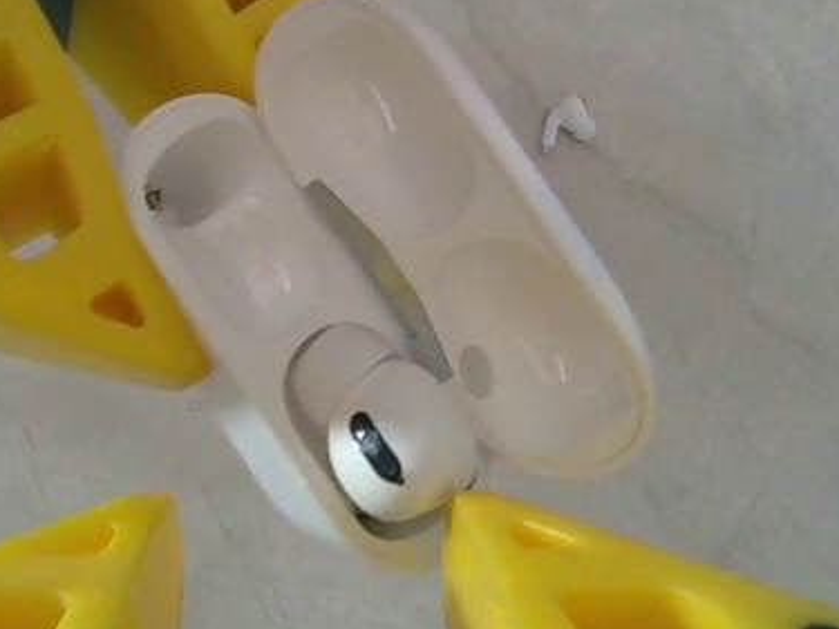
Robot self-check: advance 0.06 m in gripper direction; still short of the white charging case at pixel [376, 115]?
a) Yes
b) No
b
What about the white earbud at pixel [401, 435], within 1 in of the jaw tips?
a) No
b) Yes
b
